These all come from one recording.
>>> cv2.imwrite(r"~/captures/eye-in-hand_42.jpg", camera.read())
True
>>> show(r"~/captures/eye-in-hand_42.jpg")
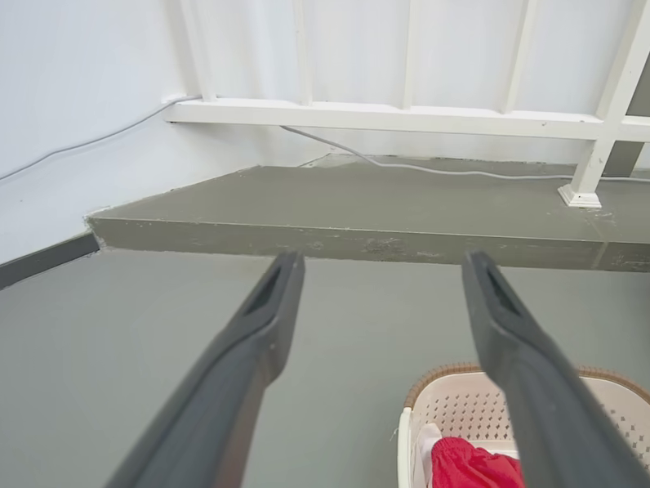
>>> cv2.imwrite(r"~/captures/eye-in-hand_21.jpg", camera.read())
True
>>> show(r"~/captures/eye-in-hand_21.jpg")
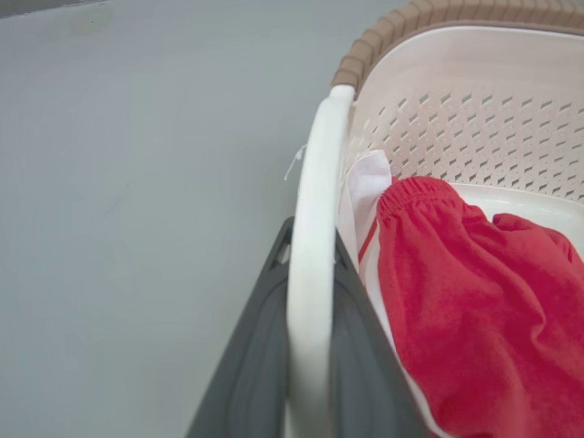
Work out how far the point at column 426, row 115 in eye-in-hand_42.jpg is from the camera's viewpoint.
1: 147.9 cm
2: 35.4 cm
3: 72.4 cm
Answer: 3
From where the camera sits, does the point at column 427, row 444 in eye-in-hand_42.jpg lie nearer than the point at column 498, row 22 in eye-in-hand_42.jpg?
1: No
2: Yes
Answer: 2
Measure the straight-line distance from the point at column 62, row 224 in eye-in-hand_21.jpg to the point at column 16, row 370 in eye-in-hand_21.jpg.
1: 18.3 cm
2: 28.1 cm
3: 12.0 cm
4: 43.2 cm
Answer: 3
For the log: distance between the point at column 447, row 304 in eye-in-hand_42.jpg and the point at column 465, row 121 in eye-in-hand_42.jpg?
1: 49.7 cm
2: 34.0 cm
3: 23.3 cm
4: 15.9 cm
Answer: 2
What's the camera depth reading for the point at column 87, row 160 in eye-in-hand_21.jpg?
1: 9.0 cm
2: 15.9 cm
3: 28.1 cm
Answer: 3
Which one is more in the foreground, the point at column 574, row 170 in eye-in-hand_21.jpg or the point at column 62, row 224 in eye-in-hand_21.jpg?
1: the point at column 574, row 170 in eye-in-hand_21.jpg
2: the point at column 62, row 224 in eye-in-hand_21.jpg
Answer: 1
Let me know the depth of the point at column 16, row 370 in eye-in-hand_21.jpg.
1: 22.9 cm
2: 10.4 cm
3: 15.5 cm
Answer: 1
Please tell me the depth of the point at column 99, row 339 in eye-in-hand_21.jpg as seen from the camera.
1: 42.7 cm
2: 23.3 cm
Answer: 2
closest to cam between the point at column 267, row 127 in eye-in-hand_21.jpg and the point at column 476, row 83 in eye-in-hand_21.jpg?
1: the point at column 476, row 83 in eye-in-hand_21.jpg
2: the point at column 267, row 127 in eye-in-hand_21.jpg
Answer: 1
